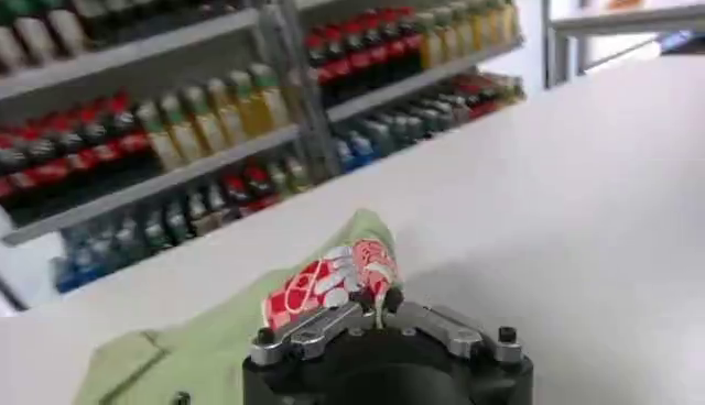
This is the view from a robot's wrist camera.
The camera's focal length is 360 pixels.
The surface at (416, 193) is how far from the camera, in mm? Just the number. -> 468
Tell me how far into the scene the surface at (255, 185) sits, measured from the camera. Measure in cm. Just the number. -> 123.3
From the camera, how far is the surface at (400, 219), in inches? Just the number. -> 16.7
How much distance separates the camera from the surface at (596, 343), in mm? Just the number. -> 234
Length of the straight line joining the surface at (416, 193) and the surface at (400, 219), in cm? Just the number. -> 6.1
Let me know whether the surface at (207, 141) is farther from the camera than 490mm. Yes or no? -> yes
